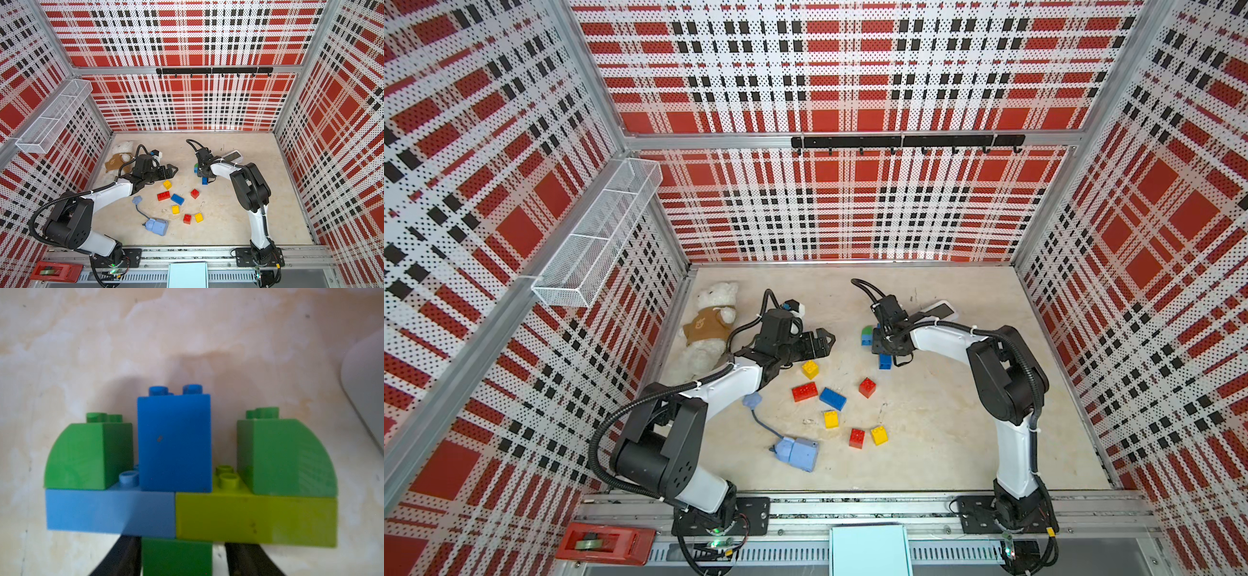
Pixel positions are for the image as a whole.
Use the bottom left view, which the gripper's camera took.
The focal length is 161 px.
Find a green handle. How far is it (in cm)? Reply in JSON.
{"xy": [176, 559], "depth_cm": 6.9}
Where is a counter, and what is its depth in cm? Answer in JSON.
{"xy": [24, 350], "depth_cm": 11.3}
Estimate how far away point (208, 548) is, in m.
0.068
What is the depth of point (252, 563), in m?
0.061
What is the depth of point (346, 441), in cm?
9.0
